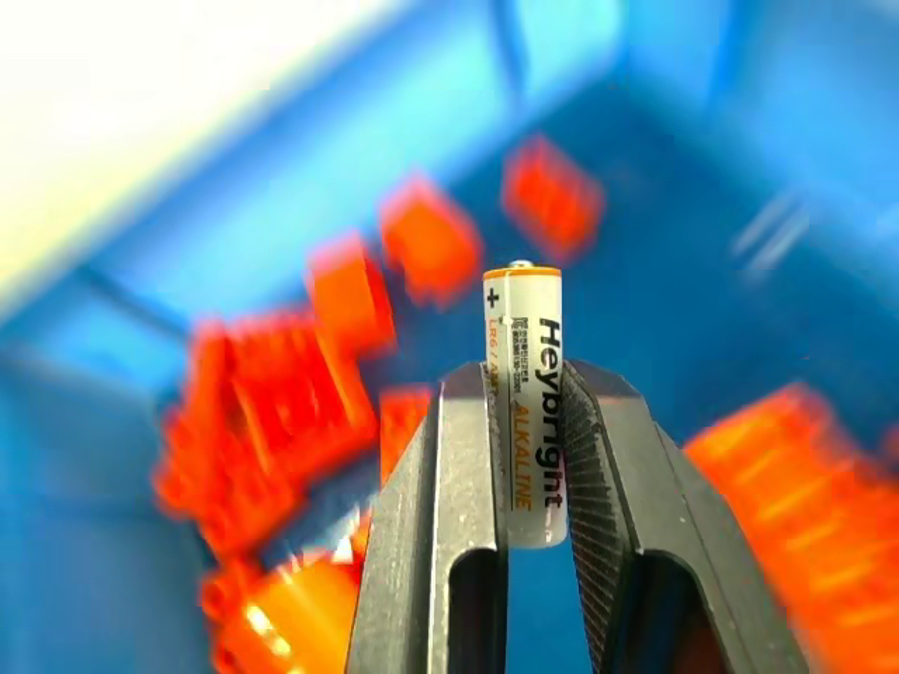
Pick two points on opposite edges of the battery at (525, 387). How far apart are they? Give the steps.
Physical size ≈ 4.8 cm
Edge pixels: (522, 264), (529, 548)
Apparent size = √((529 − 522)² + (548 − 264)²) = 284 px
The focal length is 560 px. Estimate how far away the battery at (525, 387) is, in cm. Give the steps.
Depth = focal length × physical size ÷ apparent size = 560 × 4.8 ÷ 284 = 9.5 cm
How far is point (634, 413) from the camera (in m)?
0.075
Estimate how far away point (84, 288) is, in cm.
17.2
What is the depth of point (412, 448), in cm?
7.4
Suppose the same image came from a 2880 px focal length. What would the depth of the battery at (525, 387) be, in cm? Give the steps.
Depth = focal length × physical size ÷ apparent size = 2880 × 4.8 ÷ 284 = 48.7 cm
